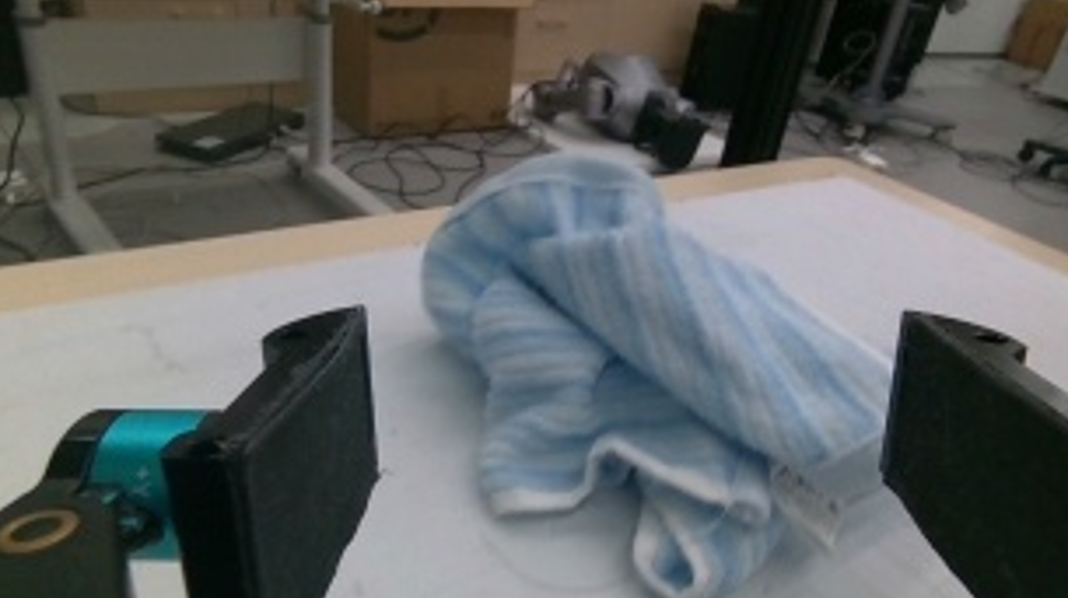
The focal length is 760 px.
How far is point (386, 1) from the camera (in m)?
2.067
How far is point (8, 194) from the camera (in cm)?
170.0
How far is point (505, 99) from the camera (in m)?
2.534
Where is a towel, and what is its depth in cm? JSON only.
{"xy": [639, 344], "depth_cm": 25.4}
